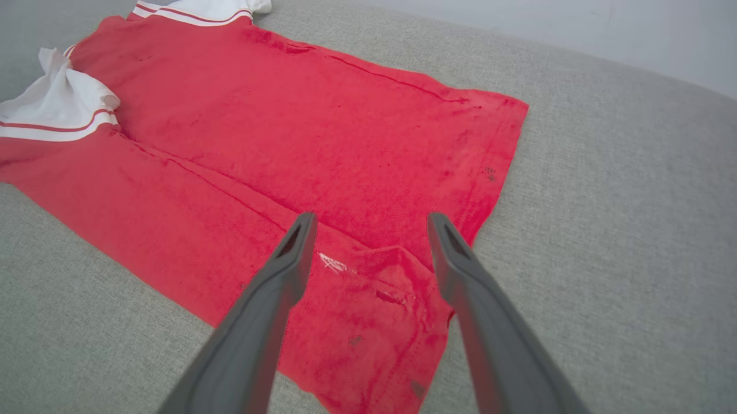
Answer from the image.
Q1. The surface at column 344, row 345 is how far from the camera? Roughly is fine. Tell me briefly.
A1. Looks like 15cm.

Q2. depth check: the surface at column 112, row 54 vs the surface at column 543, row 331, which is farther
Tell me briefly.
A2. The surface at column 112, row 54, I'd say.

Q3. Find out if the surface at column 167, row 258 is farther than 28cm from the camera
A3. no

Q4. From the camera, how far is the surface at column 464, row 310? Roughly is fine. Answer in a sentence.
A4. I'd estimate 7cm.

